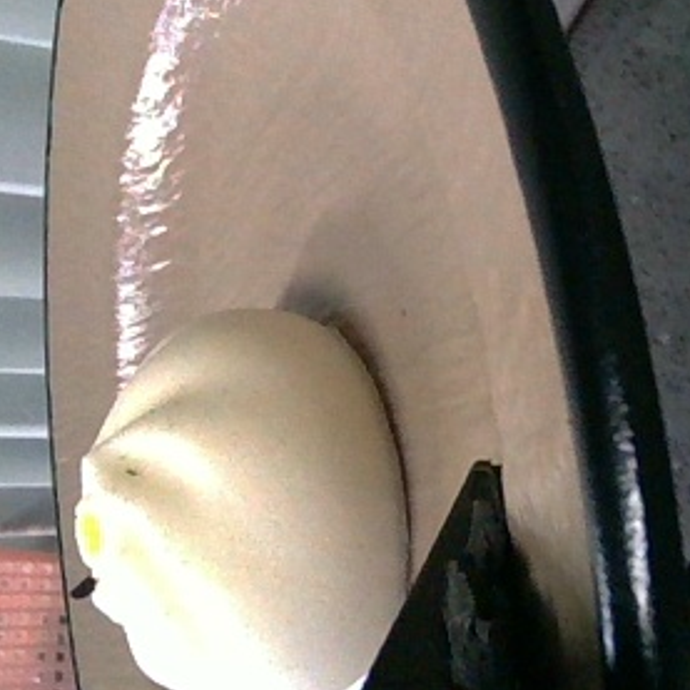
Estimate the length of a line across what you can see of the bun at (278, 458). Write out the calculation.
Actual size ≈ 5.6 cm
Edges: (165, 685), (340, 335)
Size in pixels = √((340 - 165)² + (685 - 335)²) = 391 px
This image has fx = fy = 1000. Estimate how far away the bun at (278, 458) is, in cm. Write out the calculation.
Distance from the camera = focal length · actual size / size in pixels = 1000 · 5.6 / 391 = 14.3 cm
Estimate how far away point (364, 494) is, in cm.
13.8
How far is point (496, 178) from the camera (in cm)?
7.2
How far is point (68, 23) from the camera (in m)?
0.230
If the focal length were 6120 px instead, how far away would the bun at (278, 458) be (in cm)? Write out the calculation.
Distance from the camera = focal length · actual size / size in pixels = 6120 · 5.6 / 391 = 87.7 cm
